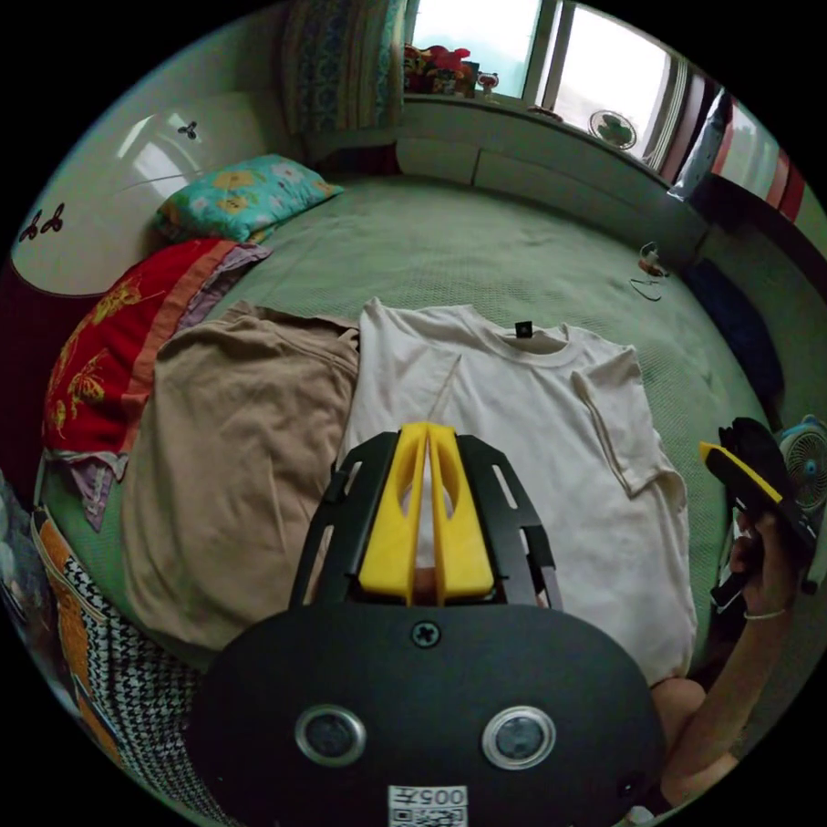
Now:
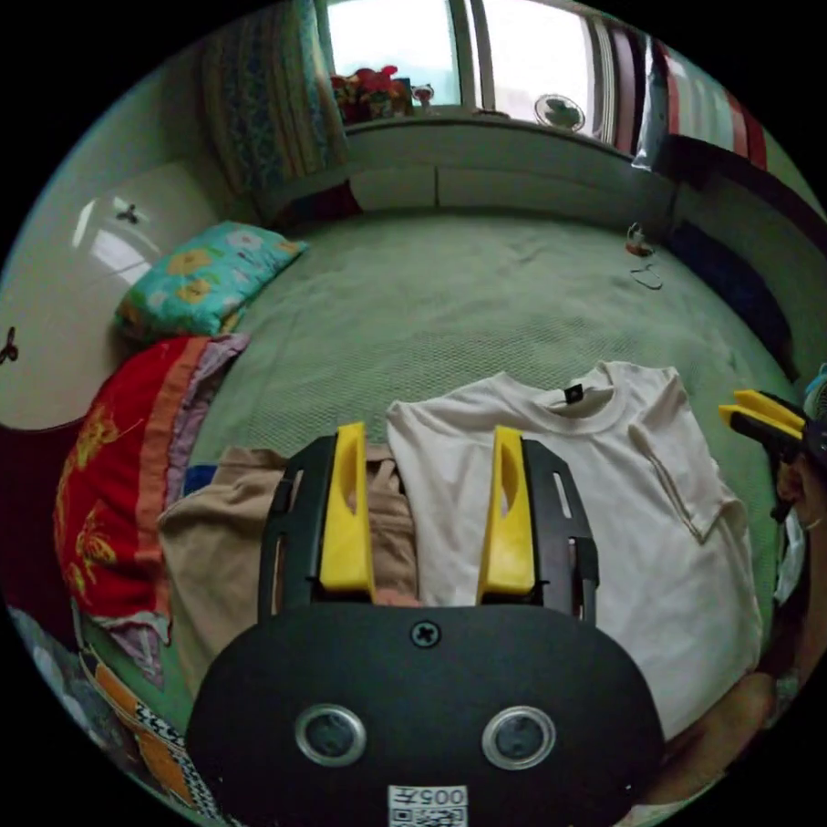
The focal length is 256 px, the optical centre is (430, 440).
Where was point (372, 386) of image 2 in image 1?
[362, 296]
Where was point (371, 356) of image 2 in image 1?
[368, 278]
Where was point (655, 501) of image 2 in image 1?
[584, 440]
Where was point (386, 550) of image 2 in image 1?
[329, 380]
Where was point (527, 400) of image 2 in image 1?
[484, 327]
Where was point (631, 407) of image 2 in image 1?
[580, 360]
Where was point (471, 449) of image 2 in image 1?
[425, 348]
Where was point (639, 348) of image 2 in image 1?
[607, 329]
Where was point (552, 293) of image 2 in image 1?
[543, 270]
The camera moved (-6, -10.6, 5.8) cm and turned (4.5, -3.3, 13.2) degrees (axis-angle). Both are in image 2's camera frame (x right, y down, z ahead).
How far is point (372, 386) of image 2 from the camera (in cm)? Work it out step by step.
Same point in image 1: (362, 296)
Lens distortion: too large to triangulate
Estimated depth ≈ 35.6 cm
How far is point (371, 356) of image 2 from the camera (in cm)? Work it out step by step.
Same point in image 1: (368, 278)
Lens distortion: too large to triangulate
Estimated depth ≈ 39.0 cm
